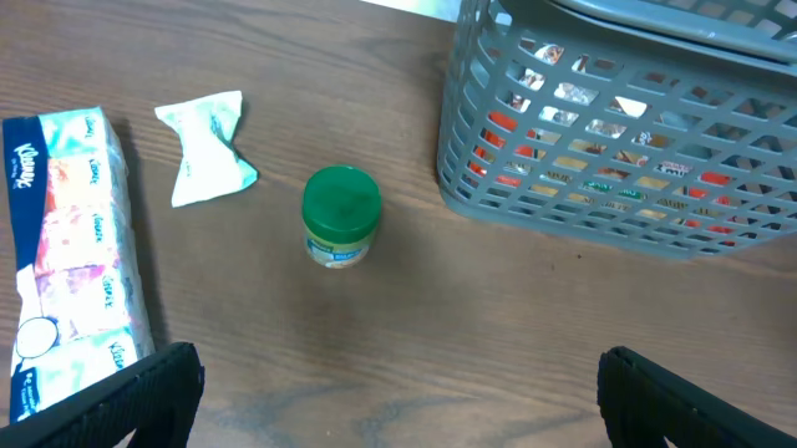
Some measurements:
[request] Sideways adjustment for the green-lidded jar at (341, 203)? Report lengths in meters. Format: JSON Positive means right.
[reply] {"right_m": -0.049}
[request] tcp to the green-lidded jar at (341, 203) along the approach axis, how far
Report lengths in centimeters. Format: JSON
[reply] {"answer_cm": 23.8}
